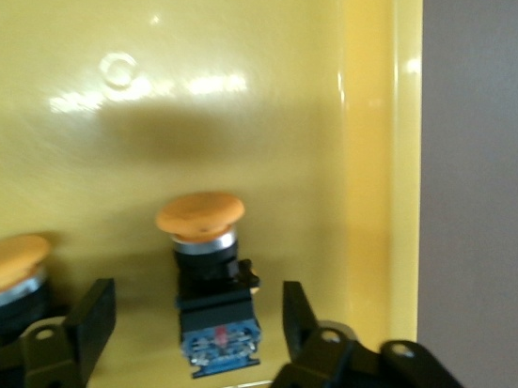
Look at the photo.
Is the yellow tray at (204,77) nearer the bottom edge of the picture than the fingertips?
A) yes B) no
B
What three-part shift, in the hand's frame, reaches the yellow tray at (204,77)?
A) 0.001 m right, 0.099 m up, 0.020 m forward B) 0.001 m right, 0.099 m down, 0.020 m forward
A
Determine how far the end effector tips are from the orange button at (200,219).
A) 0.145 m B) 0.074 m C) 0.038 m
C
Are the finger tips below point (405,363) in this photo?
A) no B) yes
A
